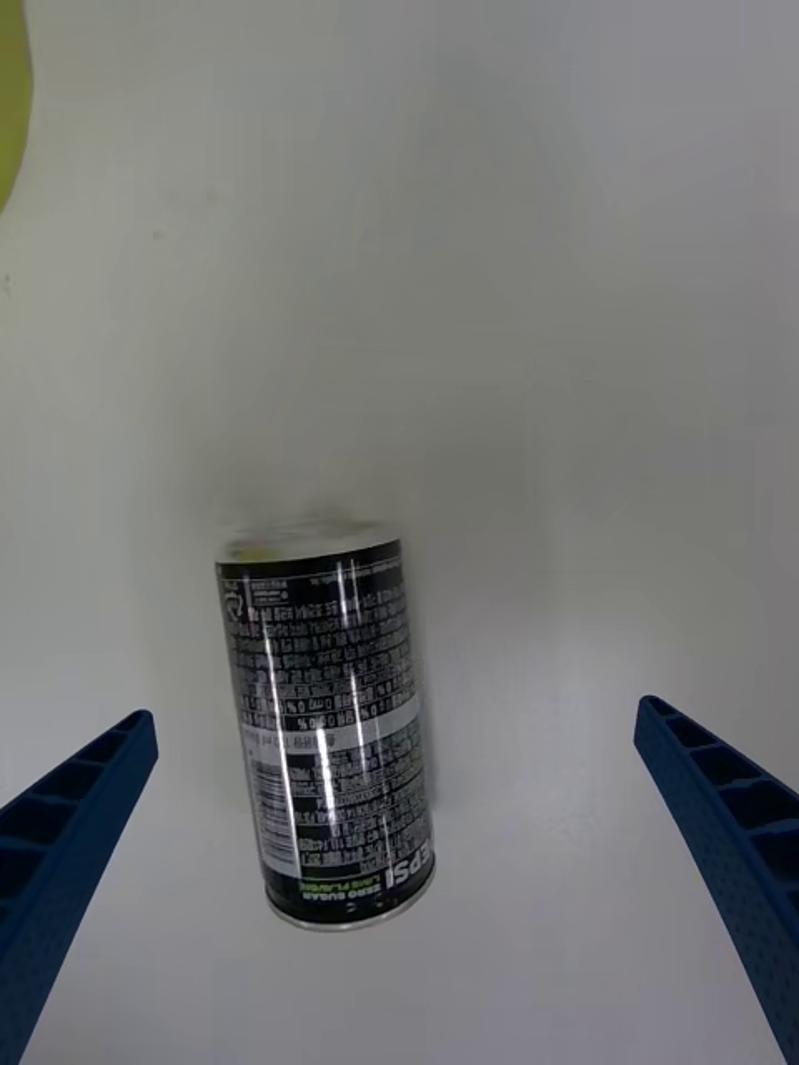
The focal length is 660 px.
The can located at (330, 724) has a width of 2.0in.
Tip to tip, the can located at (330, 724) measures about 4.7in.
